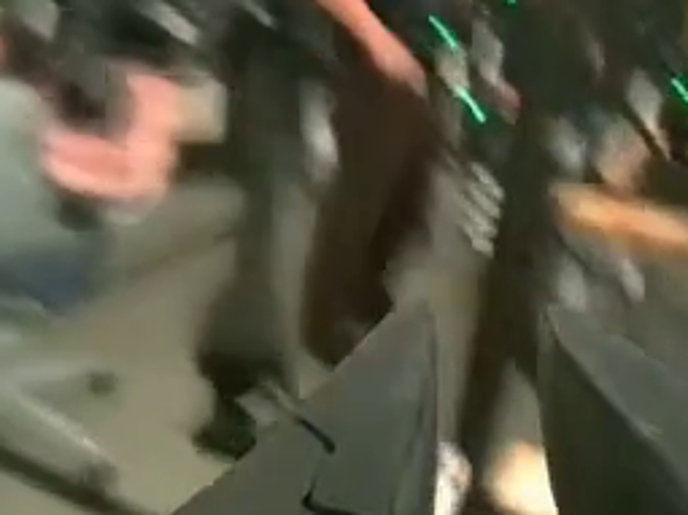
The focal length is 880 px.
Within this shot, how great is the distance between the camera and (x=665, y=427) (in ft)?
0.238

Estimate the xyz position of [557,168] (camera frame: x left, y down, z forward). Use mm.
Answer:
(-145, -61, 587)

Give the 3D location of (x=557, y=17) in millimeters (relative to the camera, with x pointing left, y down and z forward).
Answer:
(-141, -159, 563)

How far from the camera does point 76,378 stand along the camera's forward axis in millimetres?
2389

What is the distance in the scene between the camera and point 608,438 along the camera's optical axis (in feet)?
0.261

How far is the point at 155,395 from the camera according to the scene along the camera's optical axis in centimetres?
239.8

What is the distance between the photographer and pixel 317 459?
7.0 centimetres

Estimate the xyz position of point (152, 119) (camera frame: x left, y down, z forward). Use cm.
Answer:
(10.0, -7.3, 47.1)

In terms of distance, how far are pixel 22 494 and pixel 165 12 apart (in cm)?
180.0

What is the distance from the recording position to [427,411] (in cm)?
8.1

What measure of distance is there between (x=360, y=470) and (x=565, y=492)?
3.7 centimetres

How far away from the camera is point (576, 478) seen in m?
0.090

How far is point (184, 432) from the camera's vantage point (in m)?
2.269

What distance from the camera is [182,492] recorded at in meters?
2.076
